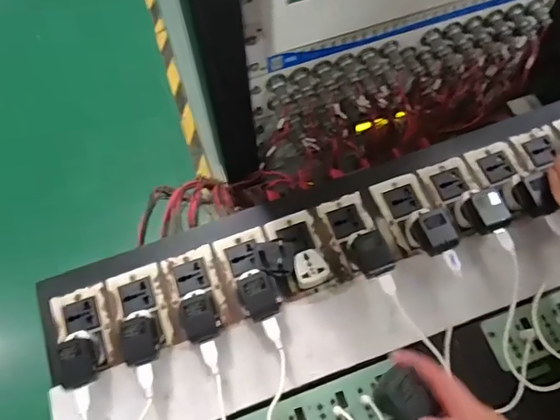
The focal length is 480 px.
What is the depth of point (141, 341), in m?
0.52
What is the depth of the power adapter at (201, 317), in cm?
53.4
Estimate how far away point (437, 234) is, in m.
0.55
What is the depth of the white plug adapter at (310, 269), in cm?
58.3
